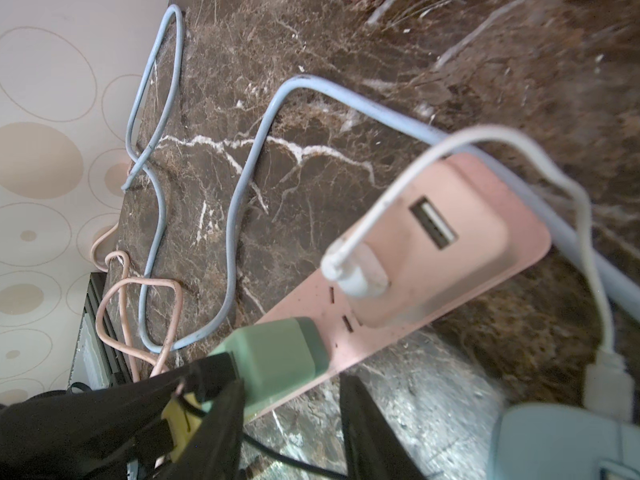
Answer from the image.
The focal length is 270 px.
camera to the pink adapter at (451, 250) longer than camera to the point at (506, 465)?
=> no
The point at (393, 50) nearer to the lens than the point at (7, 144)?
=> yes
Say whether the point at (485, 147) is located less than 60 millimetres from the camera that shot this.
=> no
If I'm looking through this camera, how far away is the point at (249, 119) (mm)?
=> roughly 220 millimetres
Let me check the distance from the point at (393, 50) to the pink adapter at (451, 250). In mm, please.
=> roughly 133 millimetres
